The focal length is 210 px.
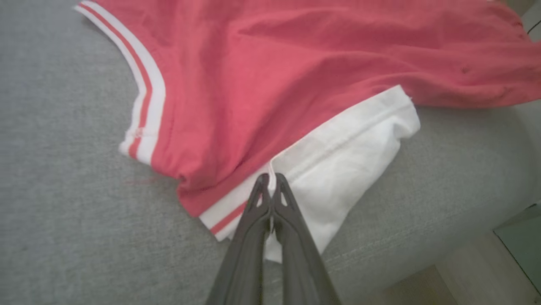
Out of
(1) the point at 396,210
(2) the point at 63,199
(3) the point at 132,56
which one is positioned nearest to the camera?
(2) the point at 63,199

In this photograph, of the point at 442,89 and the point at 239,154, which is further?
the point at 442,89

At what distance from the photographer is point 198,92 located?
121mm

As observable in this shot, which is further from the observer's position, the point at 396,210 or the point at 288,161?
the point at 396,210

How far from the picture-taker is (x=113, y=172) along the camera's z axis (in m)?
0.105

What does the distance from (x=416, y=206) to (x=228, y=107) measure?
16.0cm

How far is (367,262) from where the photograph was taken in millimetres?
138

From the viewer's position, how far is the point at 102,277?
0.090 m

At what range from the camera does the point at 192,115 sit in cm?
11.6

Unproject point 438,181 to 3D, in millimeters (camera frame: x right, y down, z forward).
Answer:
(145, 17, 174)

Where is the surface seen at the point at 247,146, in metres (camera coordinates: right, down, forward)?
(-0.013, -0.008, 0.116)

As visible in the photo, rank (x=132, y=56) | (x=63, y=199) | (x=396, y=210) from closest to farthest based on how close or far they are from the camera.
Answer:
1. (x=63, y=199)
2. (x=132, y=56)
3. (x=396, y=210)

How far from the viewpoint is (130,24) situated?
0.138 metres

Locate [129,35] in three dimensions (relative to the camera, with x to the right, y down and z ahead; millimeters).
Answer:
(-95, -85, 135)

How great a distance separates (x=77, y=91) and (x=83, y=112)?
16 millimetres

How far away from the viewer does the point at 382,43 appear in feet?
0.566

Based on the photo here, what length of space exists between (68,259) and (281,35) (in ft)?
0.602

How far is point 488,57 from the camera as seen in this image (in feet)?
0.605

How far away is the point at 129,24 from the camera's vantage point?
0.451ft

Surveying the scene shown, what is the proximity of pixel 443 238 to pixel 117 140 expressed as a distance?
0.826ft

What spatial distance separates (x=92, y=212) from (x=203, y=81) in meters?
0.090

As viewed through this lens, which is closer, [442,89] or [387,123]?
[387,123]

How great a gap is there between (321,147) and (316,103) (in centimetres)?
3.6
